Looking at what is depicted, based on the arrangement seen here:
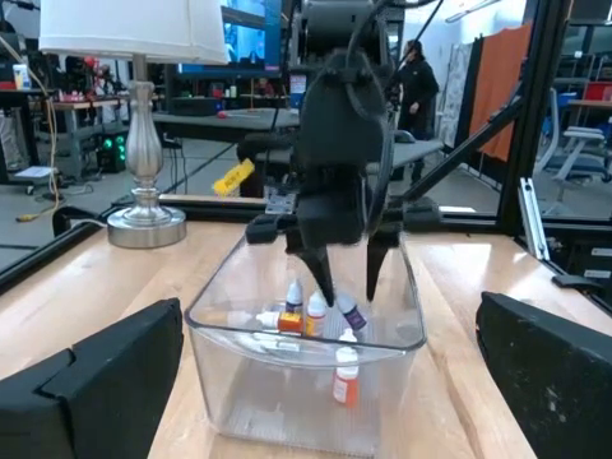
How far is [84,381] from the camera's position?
0.06 meters

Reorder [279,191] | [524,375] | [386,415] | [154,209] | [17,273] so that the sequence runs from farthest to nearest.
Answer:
[279,191] > [154,209] > [17,273] > [386,415] > [524,375]

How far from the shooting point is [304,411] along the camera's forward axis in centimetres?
26.3

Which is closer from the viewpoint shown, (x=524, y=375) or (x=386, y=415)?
(x=524, y=375)

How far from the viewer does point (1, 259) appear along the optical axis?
95.89 inches

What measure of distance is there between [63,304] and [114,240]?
189 millimetres

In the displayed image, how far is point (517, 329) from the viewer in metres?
0.09

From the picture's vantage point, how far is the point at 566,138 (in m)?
4.16

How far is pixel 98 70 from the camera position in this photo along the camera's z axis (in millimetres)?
3938

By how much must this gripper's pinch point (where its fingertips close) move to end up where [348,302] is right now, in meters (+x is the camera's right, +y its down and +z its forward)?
(0.037, 0.054, 0.312)

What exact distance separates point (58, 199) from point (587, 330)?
152.27 inches

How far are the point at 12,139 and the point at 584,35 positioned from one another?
6105mm

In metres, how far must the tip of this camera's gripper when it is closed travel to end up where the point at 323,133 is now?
0.20

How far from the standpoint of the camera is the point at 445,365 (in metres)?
0.39

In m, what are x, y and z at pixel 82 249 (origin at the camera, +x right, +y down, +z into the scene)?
(-0.345, 0.030, 0.620)

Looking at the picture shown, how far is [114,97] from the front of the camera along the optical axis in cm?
402.8

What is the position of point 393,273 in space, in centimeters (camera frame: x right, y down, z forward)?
(8.4, 4.3, 40.4)

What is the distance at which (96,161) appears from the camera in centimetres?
433.4

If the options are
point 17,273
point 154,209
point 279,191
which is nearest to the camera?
point 17,273

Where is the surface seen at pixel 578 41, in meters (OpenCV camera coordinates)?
(2.940, -2.036, 4.565)

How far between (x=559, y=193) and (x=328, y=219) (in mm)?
4247

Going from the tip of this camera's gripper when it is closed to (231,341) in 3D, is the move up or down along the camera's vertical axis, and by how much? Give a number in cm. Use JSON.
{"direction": "down", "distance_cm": 4.9}

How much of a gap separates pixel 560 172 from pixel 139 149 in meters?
4.47

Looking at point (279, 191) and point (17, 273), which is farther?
point (279, 191)

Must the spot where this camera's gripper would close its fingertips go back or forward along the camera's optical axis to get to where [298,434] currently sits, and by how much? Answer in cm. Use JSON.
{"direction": "forward", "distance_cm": 16.4}

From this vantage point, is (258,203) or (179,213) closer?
(179,213)

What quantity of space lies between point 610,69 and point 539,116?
5073mm
